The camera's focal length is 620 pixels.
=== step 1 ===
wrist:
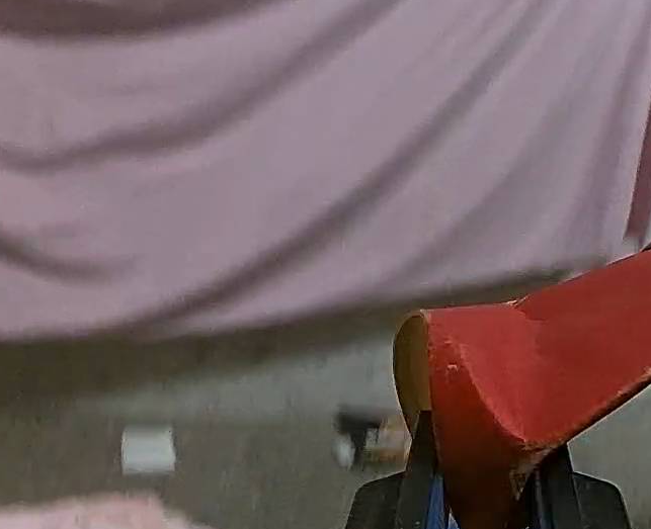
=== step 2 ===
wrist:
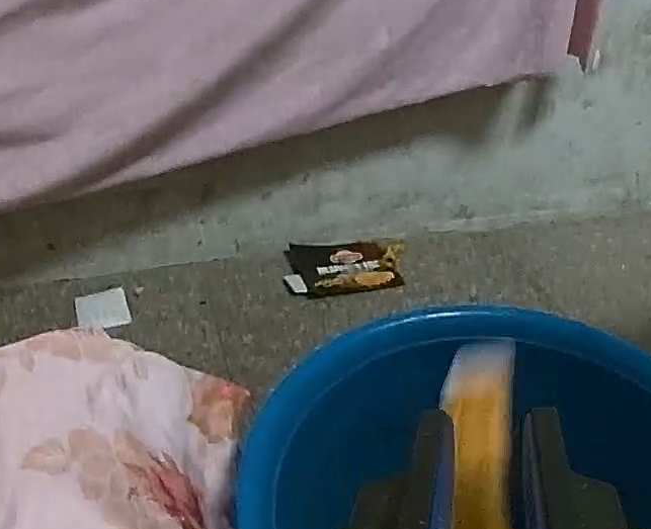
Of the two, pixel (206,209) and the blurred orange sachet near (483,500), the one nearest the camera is the blurred orange sachet near (483,500).
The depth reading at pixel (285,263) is 119.4 centimetres.
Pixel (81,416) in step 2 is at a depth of 25.0 centimetres.
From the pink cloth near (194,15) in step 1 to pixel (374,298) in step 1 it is 52.9 centimetres.
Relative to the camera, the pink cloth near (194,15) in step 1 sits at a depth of 84.4 centimetres.
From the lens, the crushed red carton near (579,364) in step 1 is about 10.8 centimetres away.
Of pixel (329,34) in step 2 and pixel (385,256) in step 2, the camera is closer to pixel (329,34) in step 2.
